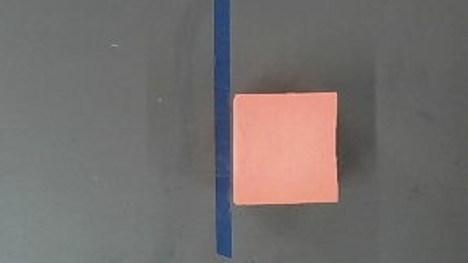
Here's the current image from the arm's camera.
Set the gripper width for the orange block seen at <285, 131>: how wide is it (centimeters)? 5.7 centimeters.
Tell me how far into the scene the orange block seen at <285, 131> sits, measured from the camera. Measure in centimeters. 42.0 centimeters.
